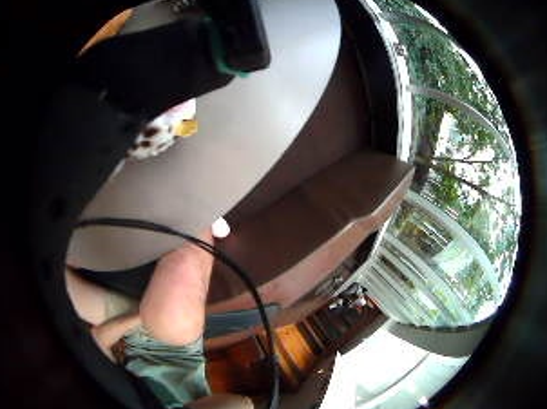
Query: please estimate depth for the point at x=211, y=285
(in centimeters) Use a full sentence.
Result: The point at x=211, y=285 has a depth from the camera of 52.0 centimeters.
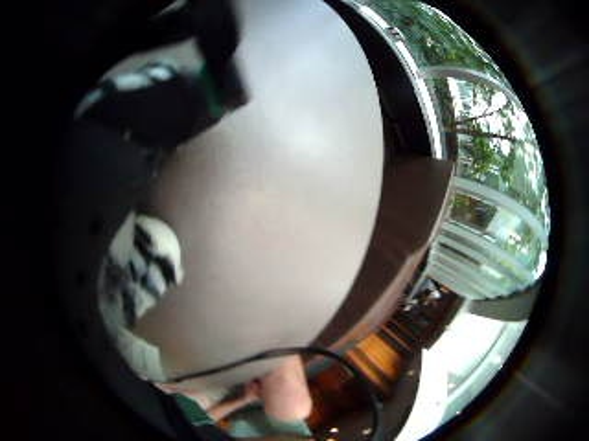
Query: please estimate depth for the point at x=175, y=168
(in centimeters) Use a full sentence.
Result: The point at x=175, y=168 has a depth from the camera of 5.5 centimeters.
